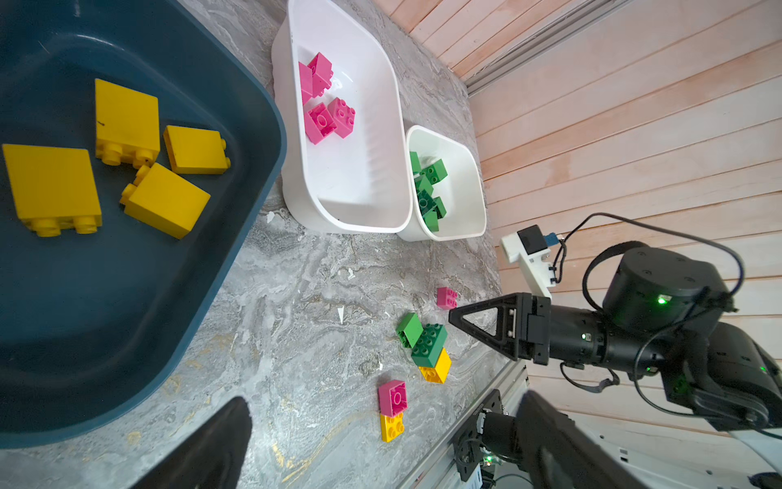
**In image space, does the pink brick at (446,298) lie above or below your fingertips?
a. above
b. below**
a

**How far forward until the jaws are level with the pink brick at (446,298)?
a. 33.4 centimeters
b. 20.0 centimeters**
a

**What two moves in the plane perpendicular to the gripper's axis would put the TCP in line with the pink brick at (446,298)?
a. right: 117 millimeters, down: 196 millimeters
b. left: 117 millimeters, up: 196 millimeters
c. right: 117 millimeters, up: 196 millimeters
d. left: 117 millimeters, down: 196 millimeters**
a

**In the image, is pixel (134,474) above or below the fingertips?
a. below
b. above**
a

